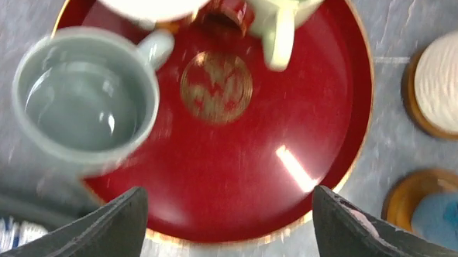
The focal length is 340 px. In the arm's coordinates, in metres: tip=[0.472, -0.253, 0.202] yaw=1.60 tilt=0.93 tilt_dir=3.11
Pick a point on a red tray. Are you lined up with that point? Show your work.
Red tray: at (239, 166)
Going straight down, the gripper lands at: (214, 178)
Gap right in the picture ≈ 0.025 m
Gap up in the picture ≈ 0.011 m
Picture right, in the arm's axes = (cos(yaw), sin(yaw)) = (cos(1.60), sin(1.60)) = (-0.029, 1.000)
Picture up, in the arm's axes = (-sin(yaw), cos(yaw)) = (-1.000, -0.029)
Move = gap right × picture right + gap up × picture up = 0.025 × (-0.029, 1.000) + 0.011 × (-1.000, -0.029) = (-0.012, 0.025) m
Goal = tip + move = (0.472, -0.253) + (-0.012, 0.025) = (0.460, -0.228) m
Length of the move = √((-0.012)² + 0.025²) = 0.028 m
Lined up (within 0.02 m)? 0.028 ≥ 0.02, so no
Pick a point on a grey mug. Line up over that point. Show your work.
Grey mug: at (84, 96)
Going straight down, the gripper lands at: (214, 178)
Gap right in the picture ≈ -0.109 m
Gap up in the picture ≈ 0.070 m
Picture right, in the arm's axes = (cos(yaw), sin(yaw)) = (cos(1.60), sin(1.60)) = (-0.029, 1.000)
Picture up, in the arm's axes = (-sin(yaw), cos(yaw)) = (-1.000, -0.029)
Move = gap right × picture right + gap up × picture up = -0.109 × (-0.029, 1.000) + 0.070 × (-1.000, -0.029) = (-0.067, -0.111) m
Goal = tip + move = (0.472, -0.253) + (-0.067, -0.111) = (0.405, -0.364) m
Length of the move = √((-0.067)² + (-0.111)²) = 0.130 m
Lined up before moving (within 0.02 m)? 0.130 ≥ 0.02, so no
